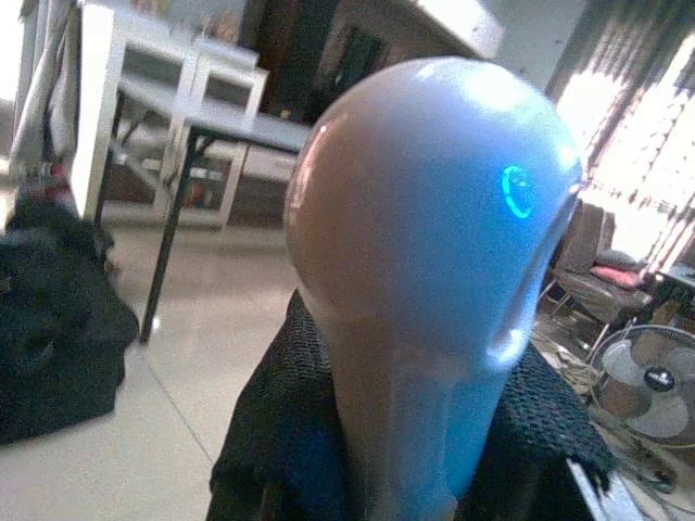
At what distance from the camera does the spot at pixel (62, 399) appear?
Estimated at 87 cm.
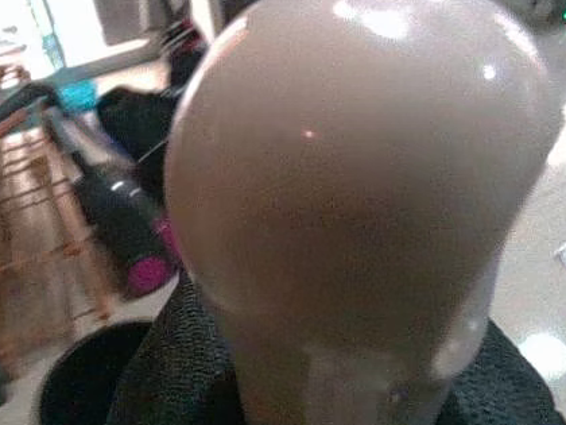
At what distance from the camera does the spot at pixel (112, 301) appear?
Estimated at 118 cm.
